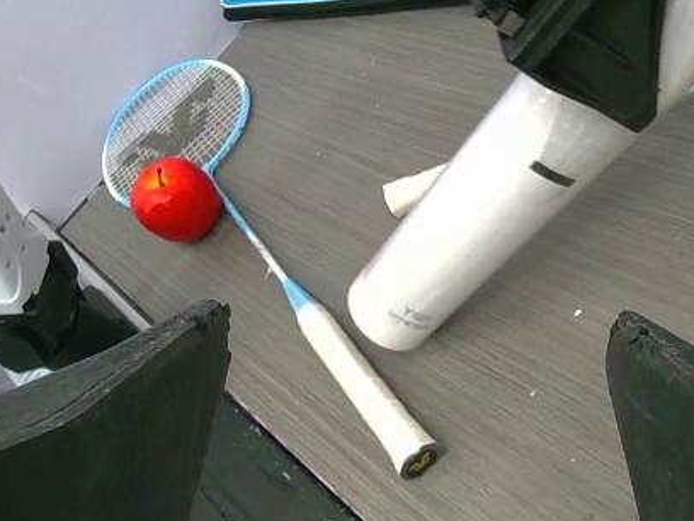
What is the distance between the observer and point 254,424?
520 millimetres

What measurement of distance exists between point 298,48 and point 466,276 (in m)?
0.457

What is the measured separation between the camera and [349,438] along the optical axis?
469 millimetres

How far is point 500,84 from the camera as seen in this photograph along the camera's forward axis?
1.876ft

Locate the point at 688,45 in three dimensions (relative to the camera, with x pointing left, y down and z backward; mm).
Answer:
(-142, -90, -260)

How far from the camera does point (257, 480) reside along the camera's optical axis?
49.0 centimetres

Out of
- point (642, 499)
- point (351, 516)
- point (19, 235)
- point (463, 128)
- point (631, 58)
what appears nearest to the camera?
point (642, 499)

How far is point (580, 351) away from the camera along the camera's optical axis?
41.5 centimetres

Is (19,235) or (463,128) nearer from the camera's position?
(19,235)

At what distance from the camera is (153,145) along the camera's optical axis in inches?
31.21

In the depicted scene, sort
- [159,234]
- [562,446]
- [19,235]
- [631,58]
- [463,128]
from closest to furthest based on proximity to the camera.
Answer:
[631,58], [562,446], [19,235], [463,128], [159,234]

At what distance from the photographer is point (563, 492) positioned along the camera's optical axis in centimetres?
37.8

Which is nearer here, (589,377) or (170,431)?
(170,431)

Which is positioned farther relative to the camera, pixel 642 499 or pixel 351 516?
pixel 351 516

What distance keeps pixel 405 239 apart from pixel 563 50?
17.2cm

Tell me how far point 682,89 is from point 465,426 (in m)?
0.250

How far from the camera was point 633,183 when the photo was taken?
17.92 inches

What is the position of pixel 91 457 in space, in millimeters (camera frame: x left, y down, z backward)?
(34, 26, -95)

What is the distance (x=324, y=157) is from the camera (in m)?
0.639

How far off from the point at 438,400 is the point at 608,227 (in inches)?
6.64

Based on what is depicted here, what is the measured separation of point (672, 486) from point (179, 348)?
0.089 meters

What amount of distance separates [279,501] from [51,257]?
10.28 inches

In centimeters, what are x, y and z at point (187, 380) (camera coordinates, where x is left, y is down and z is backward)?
(2.9, 2.2, -13.0)
